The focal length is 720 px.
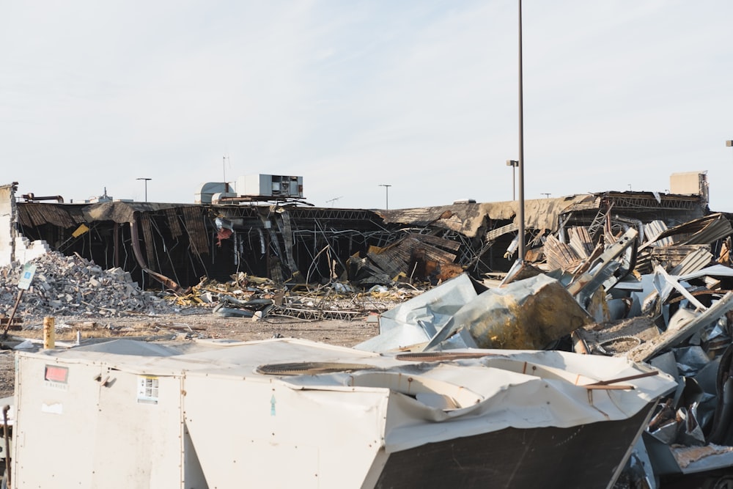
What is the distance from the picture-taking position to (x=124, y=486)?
4.43 meters

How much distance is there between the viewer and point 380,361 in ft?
16.8

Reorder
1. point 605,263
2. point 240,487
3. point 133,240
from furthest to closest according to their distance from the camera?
1. point 133,240
2. point 605,263
3. point 240,487

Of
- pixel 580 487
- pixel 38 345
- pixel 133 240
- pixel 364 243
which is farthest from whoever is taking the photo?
pixel 364 243

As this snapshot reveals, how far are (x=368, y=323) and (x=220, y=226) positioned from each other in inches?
409

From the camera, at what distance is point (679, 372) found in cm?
679

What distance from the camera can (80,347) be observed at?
5.29 metres

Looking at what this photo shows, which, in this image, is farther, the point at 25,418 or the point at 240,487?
the point at 25,418

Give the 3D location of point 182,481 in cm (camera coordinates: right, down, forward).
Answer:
(-106, 136, 415)

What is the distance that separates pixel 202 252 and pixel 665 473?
22.1m

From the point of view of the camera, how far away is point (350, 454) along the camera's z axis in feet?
11.6

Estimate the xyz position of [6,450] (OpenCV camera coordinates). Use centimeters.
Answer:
(-265, 151, 532)

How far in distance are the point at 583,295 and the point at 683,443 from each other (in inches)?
113

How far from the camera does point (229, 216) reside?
85.6 ft

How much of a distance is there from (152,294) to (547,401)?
1931 cm

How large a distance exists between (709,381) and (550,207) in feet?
61.5

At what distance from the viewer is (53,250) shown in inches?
915

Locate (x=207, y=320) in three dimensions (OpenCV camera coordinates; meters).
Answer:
(-3.89, 1.86, 17.66)

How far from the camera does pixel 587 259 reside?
32.3ft

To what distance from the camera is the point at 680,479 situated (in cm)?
564

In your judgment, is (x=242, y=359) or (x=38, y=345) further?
(x=38, y=345)

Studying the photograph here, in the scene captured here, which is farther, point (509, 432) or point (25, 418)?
point (25, 418)

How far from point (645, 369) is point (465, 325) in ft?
8.82
